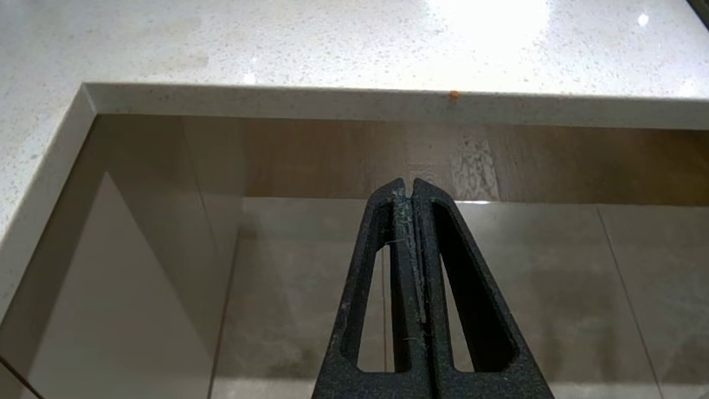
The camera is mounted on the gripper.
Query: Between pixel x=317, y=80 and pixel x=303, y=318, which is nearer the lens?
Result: pixel x=317, y=80
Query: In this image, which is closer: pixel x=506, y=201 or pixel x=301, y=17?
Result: pixel x=301, y=17
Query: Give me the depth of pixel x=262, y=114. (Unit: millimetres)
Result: 549
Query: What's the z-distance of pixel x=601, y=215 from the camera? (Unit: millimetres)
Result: 1583
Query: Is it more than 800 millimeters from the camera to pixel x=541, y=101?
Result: no
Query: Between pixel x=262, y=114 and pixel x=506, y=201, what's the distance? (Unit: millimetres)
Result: 1187
